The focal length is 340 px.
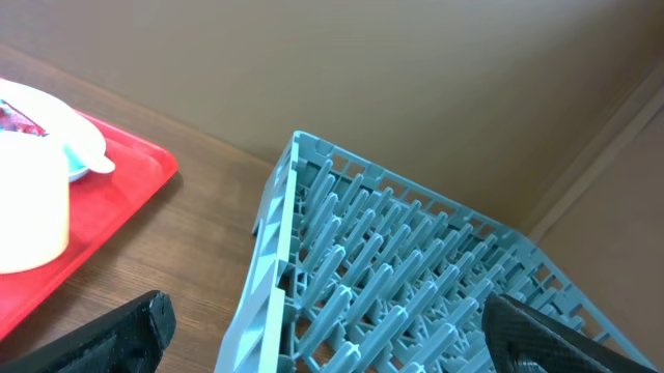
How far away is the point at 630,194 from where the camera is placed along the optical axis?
56.1 centimetres

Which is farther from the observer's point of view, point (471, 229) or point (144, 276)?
point (471, 229)

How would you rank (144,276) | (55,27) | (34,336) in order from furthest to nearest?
(55,27)
(144,276)
(34,336)

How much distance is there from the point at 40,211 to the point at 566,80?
727mm

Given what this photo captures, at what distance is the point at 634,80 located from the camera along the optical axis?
0.574 meters

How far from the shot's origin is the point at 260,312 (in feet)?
0.707

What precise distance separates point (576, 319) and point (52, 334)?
62.6 centimetres

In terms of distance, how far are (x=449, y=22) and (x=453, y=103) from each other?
0.131 m

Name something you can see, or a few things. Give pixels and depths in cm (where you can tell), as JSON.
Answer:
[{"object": "red tray", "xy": [114, 197], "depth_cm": 35.7}, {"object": "dishwasher rack", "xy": [394, 270]}, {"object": "white cup", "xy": [25, 224], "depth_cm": 23.4}]

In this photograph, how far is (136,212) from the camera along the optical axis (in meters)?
0.358

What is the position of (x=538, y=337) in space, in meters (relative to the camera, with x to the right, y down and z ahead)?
(0.045, 0.033, 0.072)

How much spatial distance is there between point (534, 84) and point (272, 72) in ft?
1.471

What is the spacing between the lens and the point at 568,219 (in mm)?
645

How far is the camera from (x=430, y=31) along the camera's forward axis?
53.1cm

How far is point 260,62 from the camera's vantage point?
0.547 meters

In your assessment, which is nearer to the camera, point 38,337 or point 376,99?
point 38,337

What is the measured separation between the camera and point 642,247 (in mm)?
513

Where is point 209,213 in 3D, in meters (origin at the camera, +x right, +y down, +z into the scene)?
(-0.147, 0.035, 0.414)
